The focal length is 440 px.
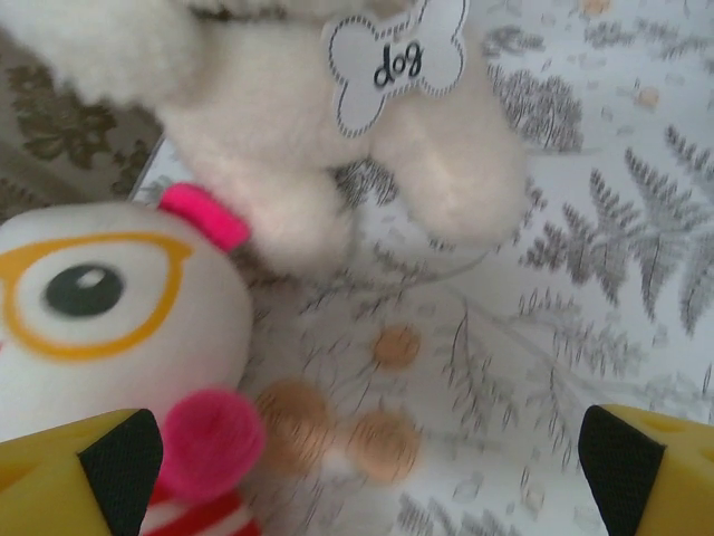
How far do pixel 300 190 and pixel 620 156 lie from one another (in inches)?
5.54

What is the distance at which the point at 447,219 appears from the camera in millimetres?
177

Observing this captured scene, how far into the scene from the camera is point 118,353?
0.129m

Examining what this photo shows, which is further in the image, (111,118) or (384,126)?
(111,118)

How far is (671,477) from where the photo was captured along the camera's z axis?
2.64 inches

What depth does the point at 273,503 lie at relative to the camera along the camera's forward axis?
0.172 metres

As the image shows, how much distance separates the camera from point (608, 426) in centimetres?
8.3

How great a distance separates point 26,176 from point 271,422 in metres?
0.223

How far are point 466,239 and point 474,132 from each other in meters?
0.045

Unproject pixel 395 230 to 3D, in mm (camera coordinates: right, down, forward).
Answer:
(16, -18, 205)

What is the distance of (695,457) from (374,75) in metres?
0.111

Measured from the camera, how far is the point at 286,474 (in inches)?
6.91

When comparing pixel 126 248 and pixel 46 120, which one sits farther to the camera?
pixel 46 120

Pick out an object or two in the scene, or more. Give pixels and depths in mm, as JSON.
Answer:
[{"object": "white plush dog", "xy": [335, 145], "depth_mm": 156}, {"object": "pink-and-white plush", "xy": [100, 324], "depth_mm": 130}]

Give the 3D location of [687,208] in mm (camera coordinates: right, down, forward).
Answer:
(132, -24, 174)

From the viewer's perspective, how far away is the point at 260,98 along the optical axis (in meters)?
0.127

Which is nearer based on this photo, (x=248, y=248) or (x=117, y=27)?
(x=117, y=27)

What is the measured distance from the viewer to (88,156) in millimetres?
300
